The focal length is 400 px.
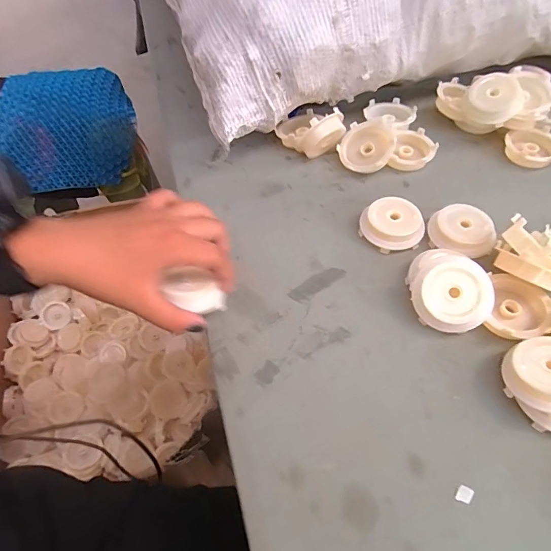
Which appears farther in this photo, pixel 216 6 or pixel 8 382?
pixel 8 382

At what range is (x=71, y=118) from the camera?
2.747 ft

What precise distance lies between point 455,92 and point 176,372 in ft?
1.96

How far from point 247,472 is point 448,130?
0.43 m

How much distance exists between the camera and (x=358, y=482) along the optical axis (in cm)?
26.0

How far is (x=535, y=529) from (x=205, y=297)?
261mm

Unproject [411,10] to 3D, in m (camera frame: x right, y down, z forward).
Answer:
(0.133, -0.258, 0.393)

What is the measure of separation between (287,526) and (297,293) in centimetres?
17.1

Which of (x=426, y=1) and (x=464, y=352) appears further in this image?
(x=426, y=1)

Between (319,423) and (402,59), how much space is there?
0.38 m

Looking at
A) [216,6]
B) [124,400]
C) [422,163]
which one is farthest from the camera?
[124,400]

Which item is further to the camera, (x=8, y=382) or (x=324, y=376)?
(x=8, y=382)

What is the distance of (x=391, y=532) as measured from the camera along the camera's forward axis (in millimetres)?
245

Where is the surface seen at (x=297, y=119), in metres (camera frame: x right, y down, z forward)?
(0.026, -0.182, 0.468)

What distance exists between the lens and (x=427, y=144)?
17.26 inches

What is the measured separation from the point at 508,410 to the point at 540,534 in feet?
0.24

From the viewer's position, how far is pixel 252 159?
0.45 m

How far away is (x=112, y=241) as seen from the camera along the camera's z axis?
27.5 centimetres

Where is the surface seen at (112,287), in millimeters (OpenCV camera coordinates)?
(-111, 9, 275)

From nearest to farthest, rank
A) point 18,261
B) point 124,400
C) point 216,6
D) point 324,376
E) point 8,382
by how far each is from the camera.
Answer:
point 18,261 < point 324,376 < point 216,6 < point 124,400 < point 8,382

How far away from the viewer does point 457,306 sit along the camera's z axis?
0.31m

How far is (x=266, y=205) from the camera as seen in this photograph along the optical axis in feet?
1.34

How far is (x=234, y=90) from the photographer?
0.38m
